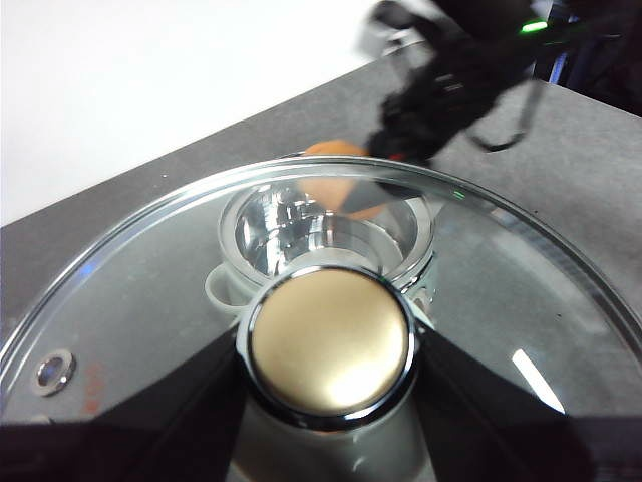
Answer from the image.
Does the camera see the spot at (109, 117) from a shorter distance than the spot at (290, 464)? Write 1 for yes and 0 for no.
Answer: 0
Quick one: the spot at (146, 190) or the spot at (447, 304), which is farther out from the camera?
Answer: the spot at (146, 190)
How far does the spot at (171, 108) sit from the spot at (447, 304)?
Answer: 561 millimeters
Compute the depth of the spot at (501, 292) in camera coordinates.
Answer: 581 millimeters
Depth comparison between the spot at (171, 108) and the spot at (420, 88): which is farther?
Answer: the spot at (171, 108)
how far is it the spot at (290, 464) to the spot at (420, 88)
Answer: 324 millimeters
